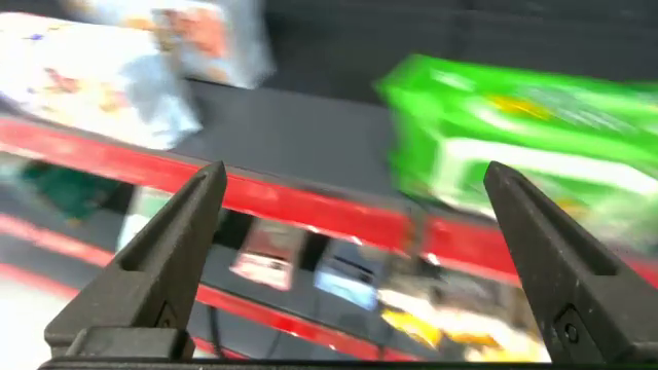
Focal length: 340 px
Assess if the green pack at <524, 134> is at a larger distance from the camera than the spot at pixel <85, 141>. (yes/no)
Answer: no
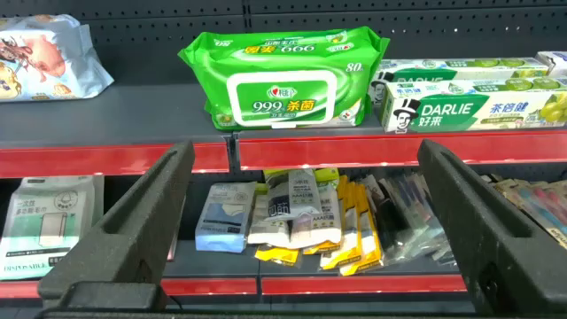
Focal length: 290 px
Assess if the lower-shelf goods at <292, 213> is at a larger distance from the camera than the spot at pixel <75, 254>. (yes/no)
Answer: yes
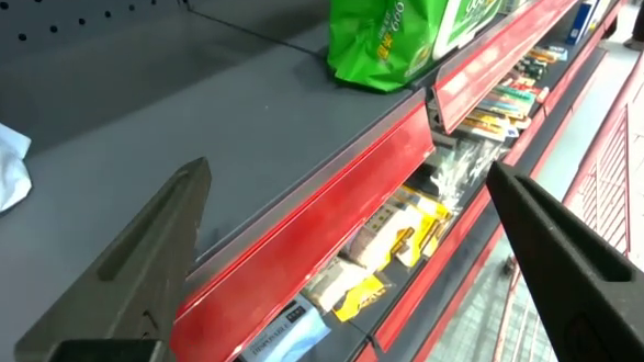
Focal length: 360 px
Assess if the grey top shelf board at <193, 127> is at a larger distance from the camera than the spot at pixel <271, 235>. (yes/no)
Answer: yes
